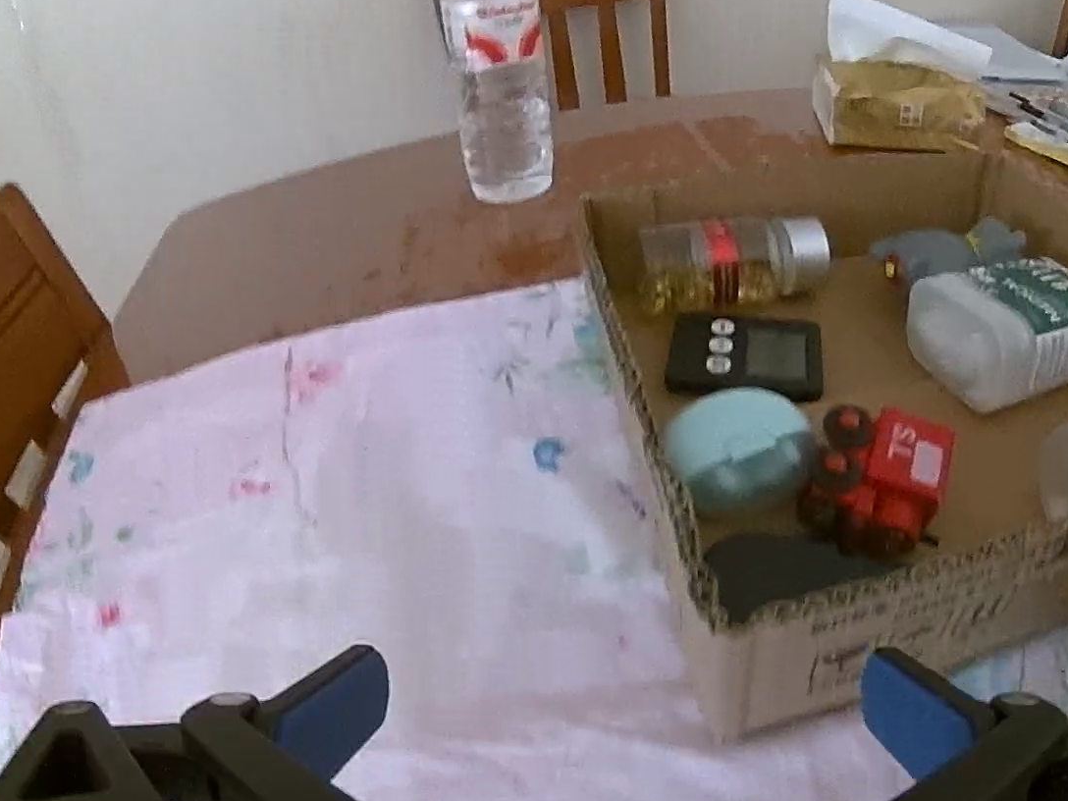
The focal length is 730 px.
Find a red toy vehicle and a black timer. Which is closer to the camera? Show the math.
Red toy vehicle: at (881, 473), depth: about 23.8 cm
Black timer: at (718, 349), depth: about 31.6 cm
Depths: 23.8 < 31.6
Closer: red toy vehicle
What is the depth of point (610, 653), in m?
0.249
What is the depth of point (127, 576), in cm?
28.1
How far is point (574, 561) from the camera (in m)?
0.276
